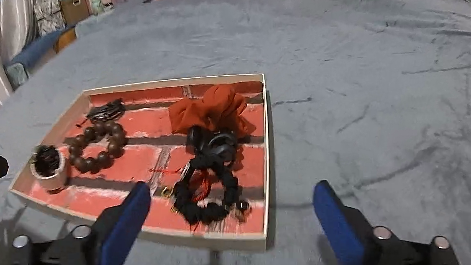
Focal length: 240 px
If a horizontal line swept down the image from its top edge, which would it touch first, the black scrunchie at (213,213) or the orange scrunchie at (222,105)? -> The orange scrunchie
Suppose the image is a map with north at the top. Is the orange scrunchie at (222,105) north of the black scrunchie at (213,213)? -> Yes
